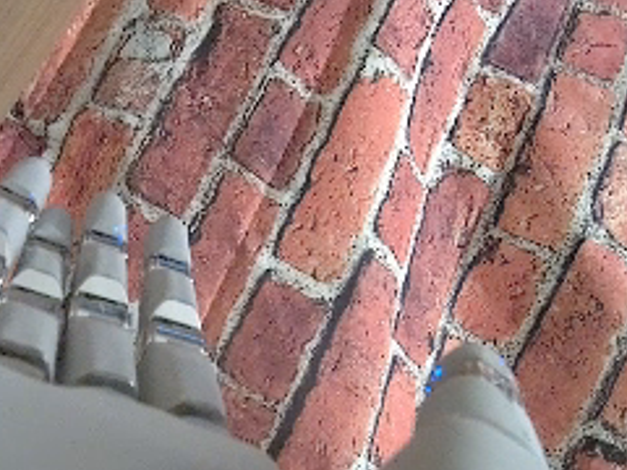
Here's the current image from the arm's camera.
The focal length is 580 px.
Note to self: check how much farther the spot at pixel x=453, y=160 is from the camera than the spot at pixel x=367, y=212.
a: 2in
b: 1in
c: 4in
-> c
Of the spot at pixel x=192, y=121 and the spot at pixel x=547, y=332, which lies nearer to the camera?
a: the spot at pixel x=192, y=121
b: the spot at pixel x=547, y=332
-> a
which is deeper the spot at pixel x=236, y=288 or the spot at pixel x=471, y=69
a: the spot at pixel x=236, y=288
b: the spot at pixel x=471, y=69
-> b
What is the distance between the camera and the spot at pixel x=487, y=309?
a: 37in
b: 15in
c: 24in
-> c
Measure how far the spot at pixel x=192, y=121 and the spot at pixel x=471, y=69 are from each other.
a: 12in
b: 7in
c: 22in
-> a
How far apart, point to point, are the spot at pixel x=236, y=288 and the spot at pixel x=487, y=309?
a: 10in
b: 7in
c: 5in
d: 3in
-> a
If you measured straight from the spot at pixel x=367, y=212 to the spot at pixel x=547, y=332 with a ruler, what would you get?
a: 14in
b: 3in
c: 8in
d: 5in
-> c
